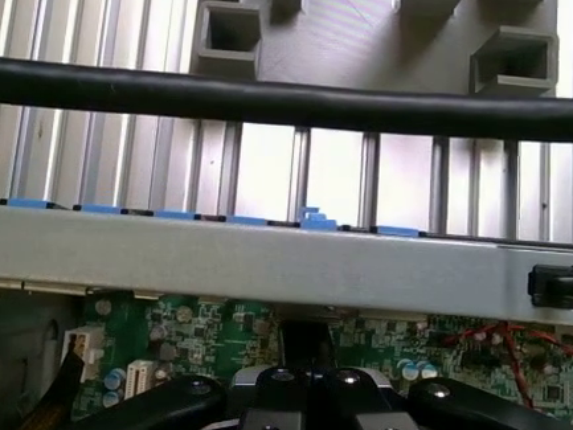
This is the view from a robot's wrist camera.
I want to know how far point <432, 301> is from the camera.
About 11.8 centimeters.
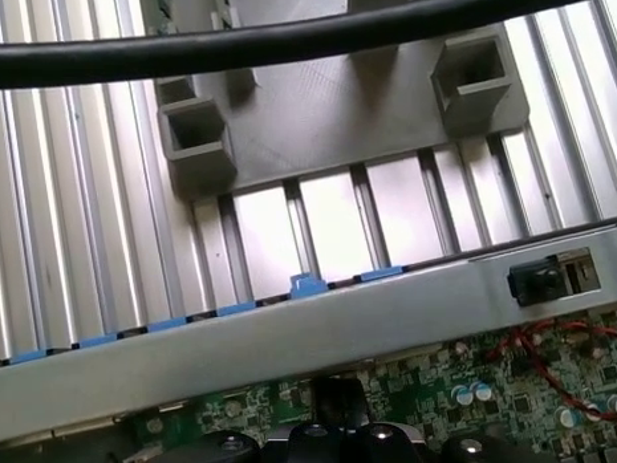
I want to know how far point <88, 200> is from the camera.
About 30.8 centimeters.
